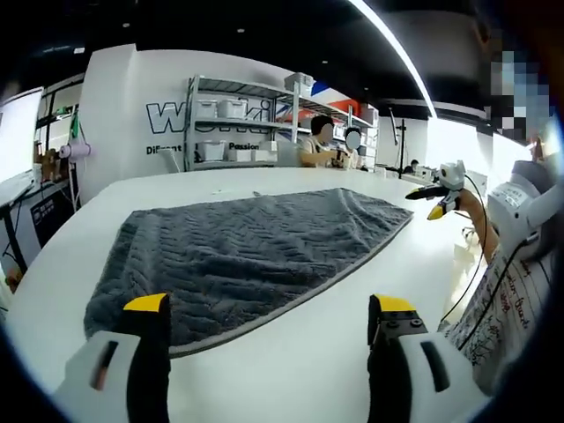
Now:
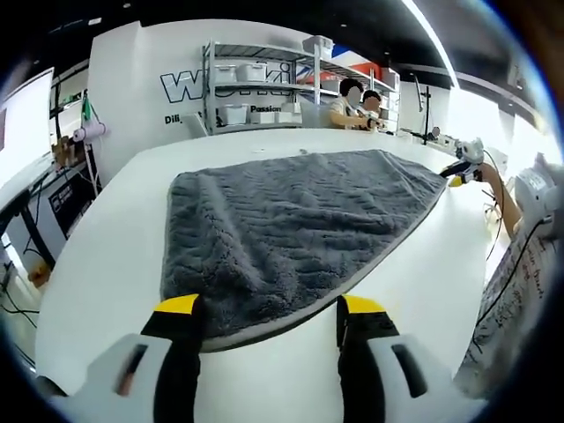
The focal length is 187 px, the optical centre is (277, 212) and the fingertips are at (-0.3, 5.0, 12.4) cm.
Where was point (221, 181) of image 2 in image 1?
[165, 221]
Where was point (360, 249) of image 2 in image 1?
[258, 300]
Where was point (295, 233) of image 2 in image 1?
[201, 278]
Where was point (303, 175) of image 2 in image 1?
[237, 220]
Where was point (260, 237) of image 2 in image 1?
[168, 278]
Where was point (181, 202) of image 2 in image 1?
[123, 238]
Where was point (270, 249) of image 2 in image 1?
[171, 290]
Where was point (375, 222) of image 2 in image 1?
[288, 271]
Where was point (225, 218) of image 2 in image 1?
[146, 258]
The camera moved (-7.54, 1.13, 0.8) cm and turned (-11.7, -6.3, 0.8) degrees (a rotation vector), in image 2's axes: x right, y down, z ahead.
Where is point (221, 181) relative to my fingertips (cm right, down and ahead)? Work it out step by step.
In image 1: (165, 221)
Lens distortion: too large to triangulate
Depth by eye: about 29.6 cm
Right of the camera: about -9.2 cm
Down from the camera: about -5.2 cm
From the fingertips = (right, down, depth) - fingertips = (-9.2, -5.2, 29.6) - (-0.3, 5.0, 12.4) = (-8.9, -10.2, 17.2) cm
Between the fingers? no
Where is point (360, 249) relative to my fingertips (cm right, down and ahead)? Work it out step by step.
In image 1: (258, 300)
Lens distortion: too large to triangulate
Depth by eye: about 15.9 cm
Right of the camera: about 7.8 cm
Down from the camera: about 3.5 cm
From the fingertips = (right, down, depth) - fingertips = (7.8, 3.5, 15.9) - (-0.3, 5.0, 12.4) = (8.1, -1.5, 3.5) cm
Between the fingers? no
